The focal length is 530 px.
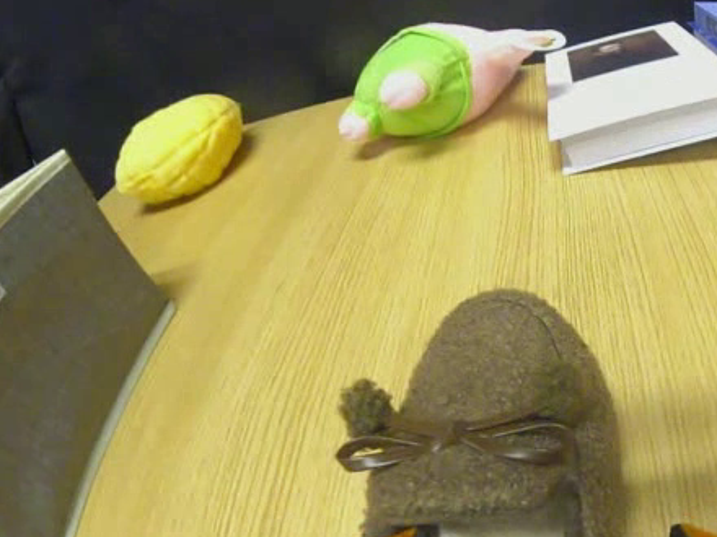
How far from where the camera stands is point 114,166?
3.412 feet

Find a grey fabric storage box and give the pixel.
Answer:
(13, 363)

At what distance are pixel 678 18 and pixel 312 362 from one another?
700 millimetres

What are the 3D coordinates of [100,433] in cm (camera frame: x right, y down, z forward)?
(-20.0, 12.4, 34.3)

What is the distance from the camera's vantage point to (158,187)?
1.976 feet

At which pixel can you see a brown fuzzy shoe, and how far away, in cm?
(502,396), 16.2 cm

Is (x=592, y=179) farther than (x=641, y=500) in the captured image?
Yes

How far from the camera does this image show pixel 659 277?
0.901ft

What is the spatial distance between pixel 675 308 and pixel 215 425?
0.29 meters

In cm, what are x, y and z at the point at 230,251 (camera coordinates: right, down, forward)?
(-12.3, -2.0, 49.9)

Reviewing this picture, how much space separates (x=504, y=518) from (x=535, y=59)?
643 millimetres

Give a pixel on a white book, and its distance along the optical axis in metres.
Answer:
(641,95), 0.362 metres

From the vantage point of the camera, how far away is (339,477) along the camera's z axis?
0.25 m

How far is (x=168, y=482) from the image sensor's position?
29.5cm

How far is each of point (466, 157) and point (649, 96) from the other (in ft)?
0.56

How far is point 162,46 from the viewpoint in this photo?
2.734 feet

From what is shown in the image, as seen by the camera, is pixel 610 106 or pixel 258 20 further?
pixel 258 20

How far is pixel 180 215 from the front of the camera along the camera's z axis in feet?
2.03

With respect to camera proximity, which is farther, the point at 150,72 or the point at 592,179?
the point at 150,72

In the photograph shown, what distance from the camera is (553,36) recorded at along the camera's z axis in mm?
401

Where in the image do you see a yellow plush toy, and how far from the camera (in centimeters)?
(180, 147), 59.2 centimeters
